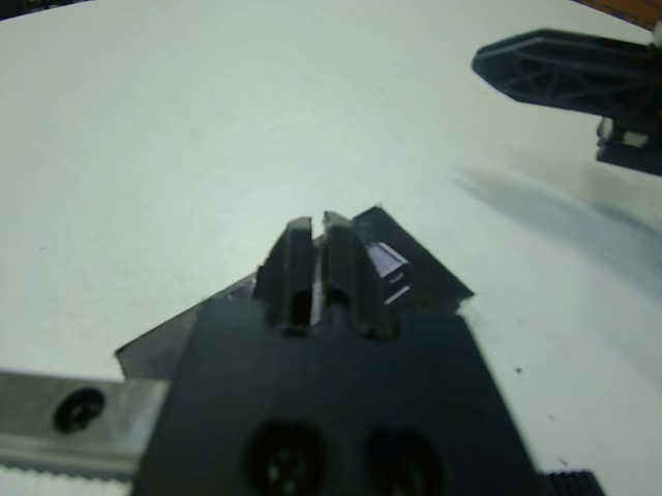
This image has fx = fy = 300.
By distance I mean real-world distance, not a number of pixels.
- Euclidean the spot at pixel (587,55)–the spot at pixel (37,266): 263 mm
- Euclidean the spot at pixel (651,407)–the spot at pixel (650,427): 8 mm
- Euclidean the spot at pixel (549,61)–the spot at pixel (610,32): 378 mm
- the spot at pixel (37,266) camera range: 137 mm
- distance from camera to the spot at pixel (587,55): 130 mm
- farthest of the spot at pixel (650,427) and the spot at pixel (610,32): The spot at pixel (610,32)
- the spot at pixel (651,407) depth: 110 mm
